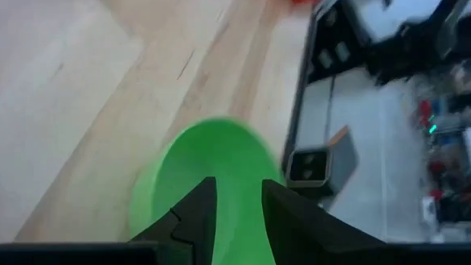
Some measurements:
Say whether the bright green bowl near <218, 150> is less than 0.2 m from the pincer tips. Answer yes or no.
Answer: yes
